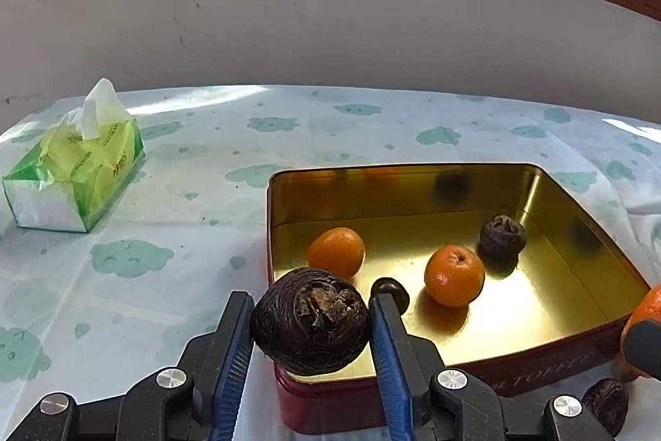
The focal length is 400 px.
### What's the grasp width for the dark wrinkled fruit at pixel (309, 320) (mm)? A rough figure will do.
33 mm.

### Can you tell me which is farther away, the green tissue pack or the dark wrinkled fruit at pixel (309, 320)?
The green tissue pack.

